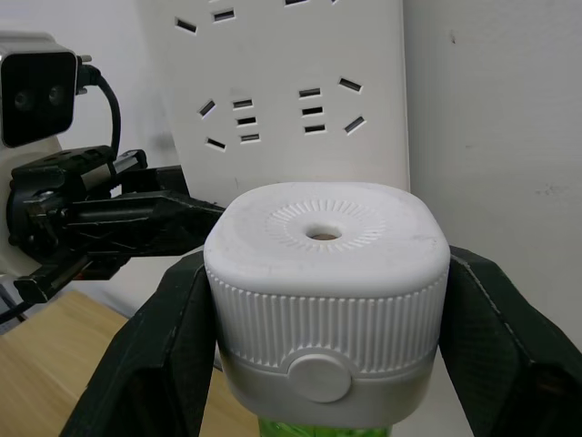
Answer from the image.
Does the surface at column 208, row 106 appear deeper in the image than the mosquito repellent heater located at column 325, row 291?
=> Yes
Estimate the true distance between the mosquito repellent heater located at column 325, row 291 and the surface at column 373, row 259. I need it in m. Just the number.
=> 0.012
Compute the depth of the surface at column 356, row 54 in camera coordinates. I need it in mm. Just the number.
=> 103
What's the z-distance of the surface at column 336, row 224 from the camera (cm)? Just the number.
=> 9.0
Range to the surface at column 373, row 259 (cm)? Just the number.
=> 7.1
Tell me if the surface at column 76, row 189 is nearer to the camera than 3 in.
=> No
